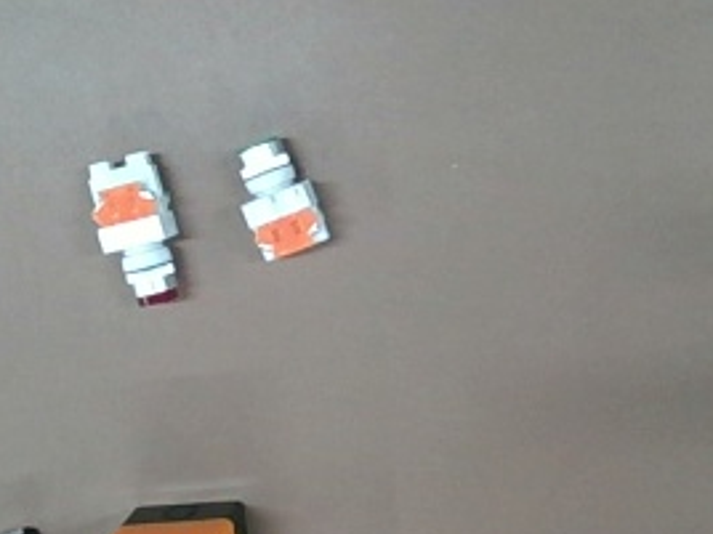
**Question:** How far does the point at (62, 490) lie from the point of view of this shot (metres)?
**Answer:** The camera is 0.636 m from the point at (62, 490).

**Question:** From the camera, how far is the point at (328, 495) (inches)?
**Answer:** Estimated at 24.3 in.

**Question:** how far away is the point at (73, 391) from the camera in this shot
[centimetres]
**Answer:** Maybe 62.6 cm.

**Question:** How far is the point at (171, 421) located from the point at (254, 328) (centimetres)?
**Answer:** Somewhere around 7.9 cm.

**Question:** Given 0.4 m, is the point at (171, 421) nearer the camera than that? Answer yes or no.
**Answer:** no

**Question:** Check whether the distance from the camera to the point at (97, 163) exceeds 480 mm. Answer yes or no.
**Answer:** yes

